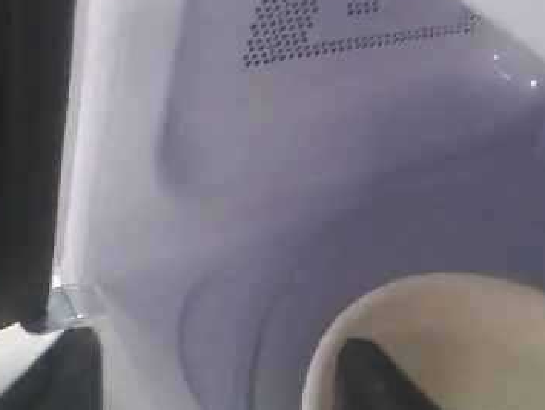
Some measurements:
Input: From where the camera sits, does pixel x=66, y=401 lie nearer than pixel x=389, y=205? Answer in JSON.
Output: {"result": true}
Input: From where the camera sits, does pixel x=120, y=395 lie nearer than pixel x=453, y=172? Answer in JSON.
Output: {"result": true}
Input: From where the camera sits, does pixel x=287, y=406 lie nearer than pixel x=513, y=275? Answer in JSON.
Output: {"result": true}
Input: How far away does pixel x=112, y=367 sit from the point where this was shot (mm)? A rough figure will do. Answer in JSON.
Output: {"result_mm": 317}
